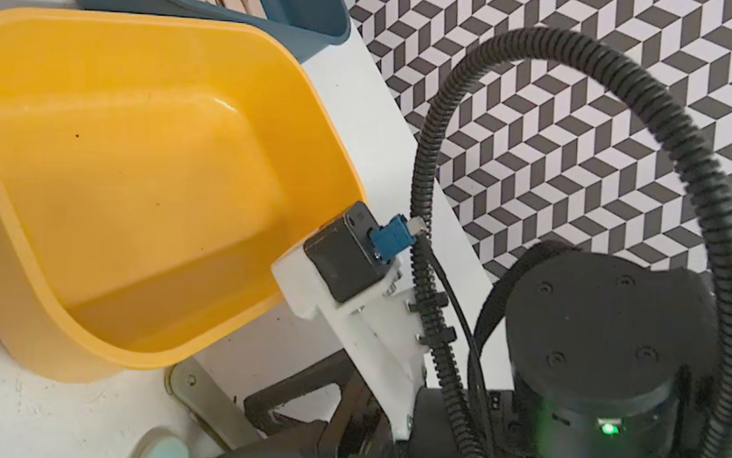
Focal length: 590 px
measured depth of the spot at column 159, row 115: 37.8cm
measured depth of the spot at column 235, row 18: 38.1cm
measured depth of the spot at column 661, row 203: 69.2cm
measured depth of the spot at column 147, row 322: 31.7cm
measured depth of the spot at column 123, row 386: 29.5cm
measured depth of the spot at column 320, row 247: 25.4cm
